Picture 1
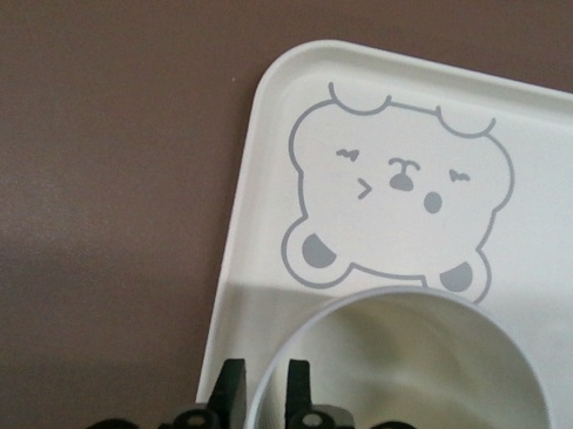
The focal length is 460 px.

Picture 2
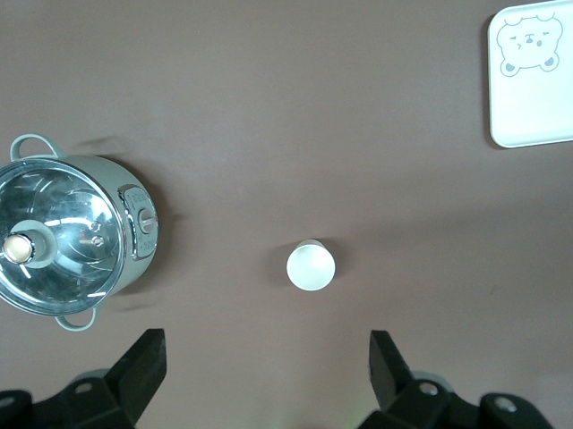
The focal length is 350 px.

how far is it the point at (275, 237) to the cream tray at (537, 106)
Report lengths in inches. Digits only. 19.6
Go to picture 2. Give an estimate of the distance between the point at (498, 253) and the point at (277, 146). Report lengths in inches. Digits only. 17.4
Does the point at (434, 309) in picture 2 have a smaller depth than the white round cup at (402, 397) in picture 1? no
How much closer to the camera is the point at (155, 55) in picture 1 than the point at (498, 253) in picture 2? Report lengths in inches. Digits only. 16.5
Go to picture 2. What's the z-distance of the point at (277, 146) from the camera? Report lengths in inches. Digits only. 24.0
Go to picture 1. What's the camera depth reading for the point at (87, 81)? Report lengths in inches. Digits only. 7.8
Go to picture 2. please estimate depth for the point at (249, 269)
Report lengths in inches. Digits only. 25.5
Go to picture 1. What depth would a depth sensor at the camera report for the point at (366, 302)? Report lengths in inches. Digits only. 7.1
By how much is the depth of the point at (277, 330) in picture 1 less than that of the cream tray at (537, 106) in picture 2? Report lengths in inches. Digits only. 15.3
